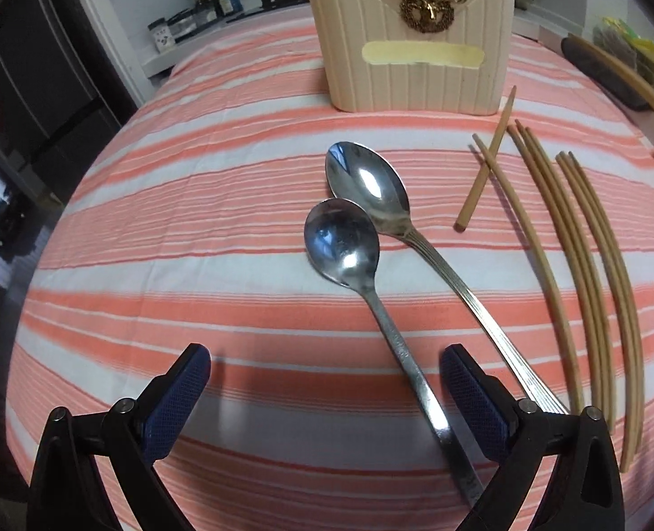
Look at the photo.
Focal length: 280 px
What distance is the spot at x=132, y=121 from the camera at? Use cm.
35.6 cm
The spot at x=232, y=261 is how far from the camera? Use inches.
6.1 in
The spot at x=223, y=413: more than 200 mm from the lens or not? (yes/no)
No
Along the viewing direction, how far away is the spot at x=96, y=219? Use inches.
8.6 in
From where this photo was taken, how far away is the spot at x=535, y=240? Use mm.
119 mm
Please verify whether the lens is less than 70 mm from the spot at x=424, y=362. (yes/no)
No
